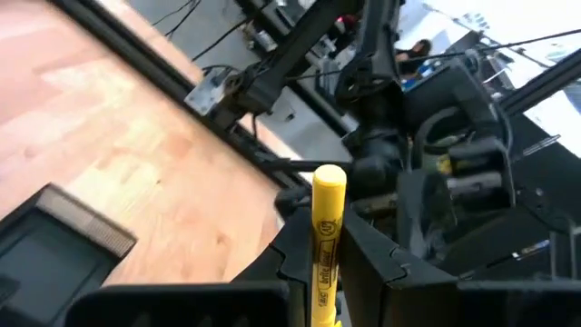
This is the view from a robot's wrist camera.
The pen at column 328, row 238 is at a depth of 9 centimeters.
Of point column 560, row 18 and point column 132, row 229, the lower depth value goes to point column 132, row 229.
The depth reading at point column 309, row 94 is 110 centimeters.
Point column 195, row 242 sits 43 centimeters from the camera.
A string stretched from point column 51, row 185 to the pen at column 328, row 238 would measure 32 centimeters.
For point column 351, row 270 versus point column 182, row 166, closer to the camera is point column 351, row 270.
